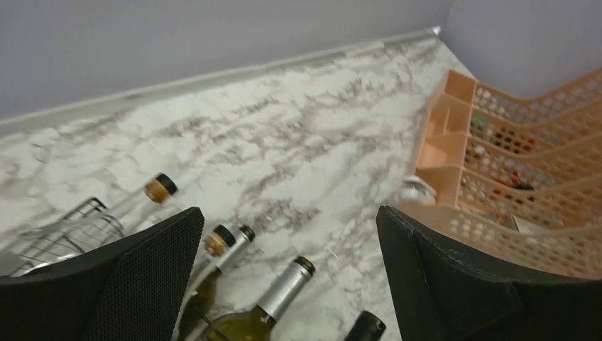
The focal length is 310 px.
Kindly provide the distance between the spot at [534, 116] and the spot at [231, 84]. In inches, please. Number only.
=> 25.0
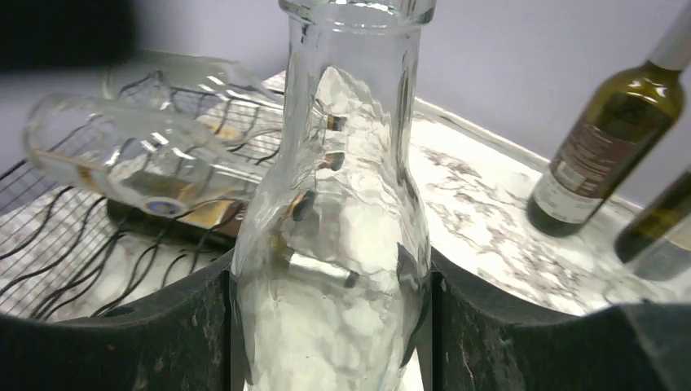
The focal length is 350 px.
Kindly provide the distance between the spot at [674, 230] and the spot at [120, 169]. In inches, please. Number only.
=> 21.4
